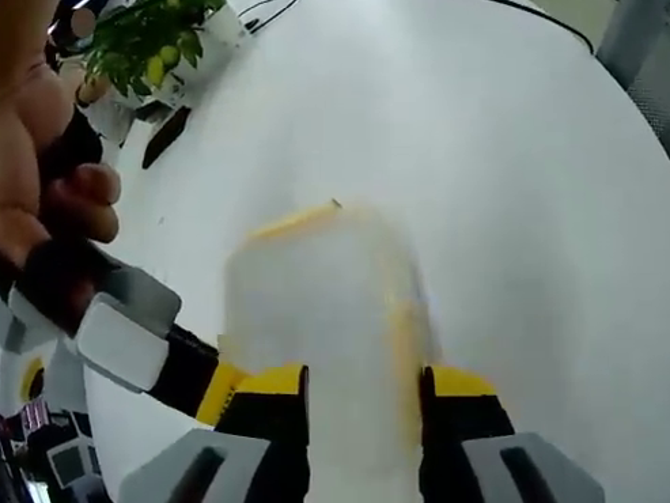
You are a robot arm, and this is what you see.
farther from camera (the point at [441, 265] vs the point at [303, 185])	the point at [303, 185]
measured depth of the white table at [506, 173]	169 mm
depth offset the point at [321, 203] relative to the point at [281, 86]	-95 mm
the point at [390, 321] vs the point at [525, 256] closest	the point at [525, 256]
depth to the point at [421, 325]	175 mm
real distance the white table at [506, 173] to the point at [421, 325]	120 mm
